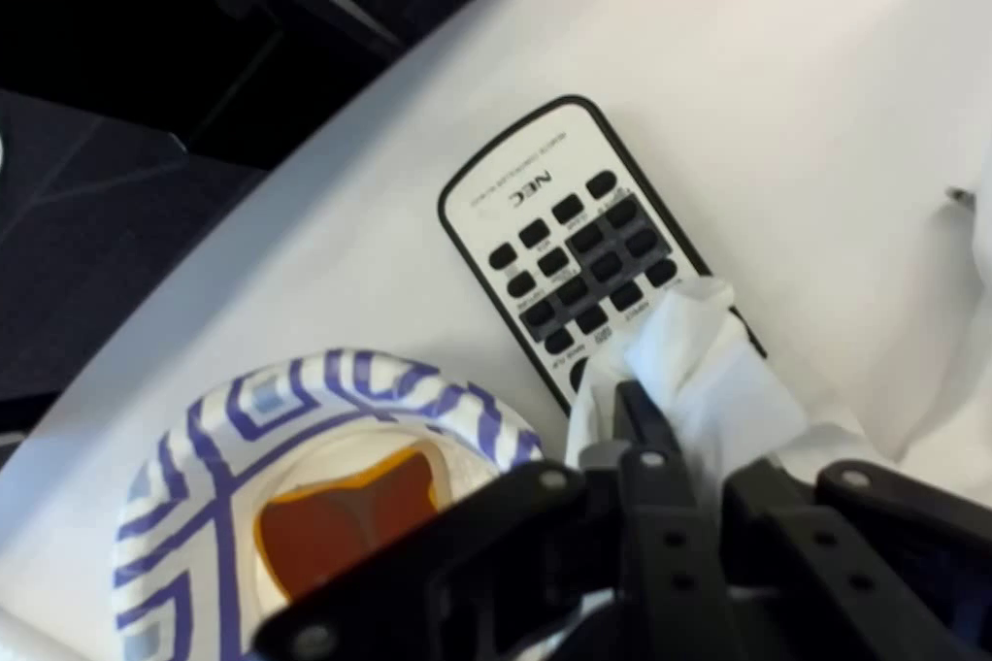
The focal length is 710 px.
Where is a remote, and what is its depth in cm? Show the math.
Position in the image: (569, 237)
Opposite edges: (492, 303), (655, 191)
Size in the image = sqrt((655 - 492)^2 + (303 - 191)^2) = 198 px
Actual size ≈ 5.2 cm
Depth = focal length * actual size / size in the image = 710 * 5.2 / 198 = 18.6 cm
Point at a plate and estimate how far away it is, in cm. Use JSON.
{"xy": [177, 544], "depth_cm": 20.5}
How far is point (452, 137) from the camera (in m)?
0.205
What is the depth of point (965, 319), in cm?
17.8
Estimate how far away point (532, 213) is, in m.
0.191
